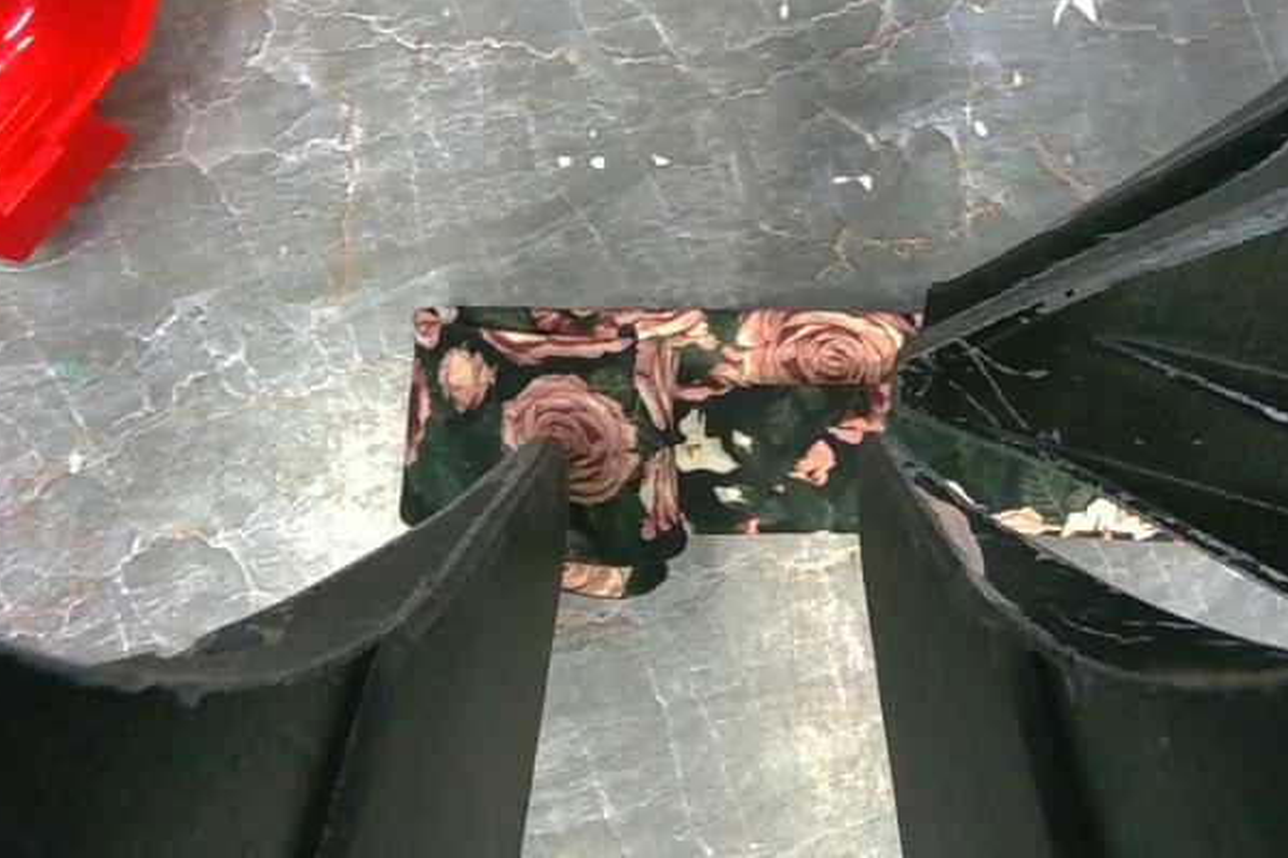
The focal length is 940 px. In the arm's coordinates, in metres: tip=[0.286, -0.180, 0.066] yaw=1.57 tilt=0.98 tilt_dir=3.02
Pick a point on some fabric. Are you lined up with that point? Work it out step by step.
Fabric: at (710, 410)
Spot straight below the gripper: (674, 452)
Gap right in the image ~ 0.007 m
Gap up in the image ~ 0.009 m
Image right, in the arm's axes = (cos(yaw), sin(yaw)) = (cos(1.57), sin(1.57)) = (0.001, 1.000)
Image up, in the arm's axes = (-sin(yaw), cos(yaw)) = (-1.000, 0.001)
Move = gap right * image right + gap up * image up = 0.007 * (0.001, 1.000) + 0.009 * (-1.000, 0.001) = (-0.009, 0.007) m
Goal = tip + move = (0.286, -0.180) + (-0.009, 0.007) = (0.277, -0.173) m
Distance to move = sqrt((-0.009)**2 + 0.007**2) = 0.011 m
Lined up (within 0.02 m)? 0.011 < 0.02, so yes
